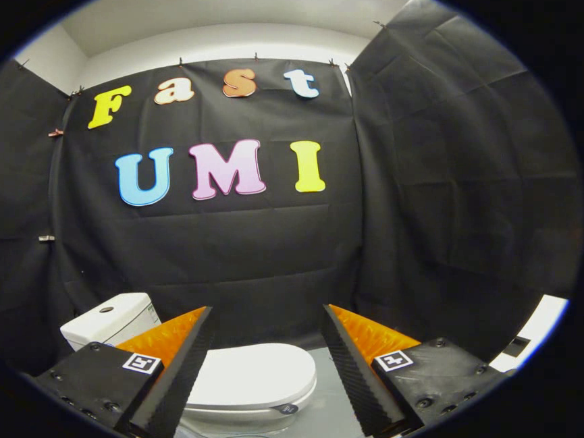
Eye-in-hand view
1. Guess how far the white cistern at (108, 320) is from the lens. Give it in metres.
It's roughly 0.319 m from the lens.
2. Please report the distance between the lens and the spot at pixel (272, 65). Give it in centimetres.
Looks like 103.0 cm.
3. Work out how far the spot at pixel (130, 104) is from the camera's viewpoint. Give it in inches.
Looks like 32.5 in.
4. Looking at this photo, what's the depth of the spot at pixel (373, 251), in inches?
39.6 in or so.
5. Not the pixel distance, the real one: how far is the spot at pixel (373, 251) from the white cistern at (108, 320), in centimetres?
Roughly 106.1 cm in a straight line.
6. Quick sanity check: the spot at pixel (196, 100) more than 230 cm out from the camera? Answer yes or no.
No
